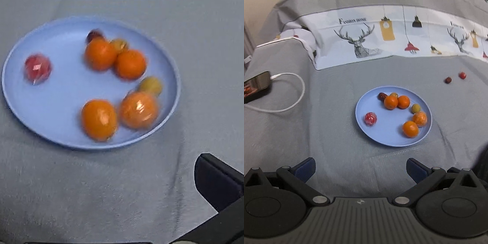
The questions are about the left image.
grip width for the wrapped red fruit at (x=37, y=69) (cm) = 3.2
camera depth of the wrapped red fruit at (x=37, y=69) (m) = 0.368
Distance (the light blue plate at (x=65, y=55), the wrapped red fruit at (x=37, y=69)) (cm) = 5.2
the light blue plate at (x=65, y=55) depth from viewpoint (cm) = 40.7
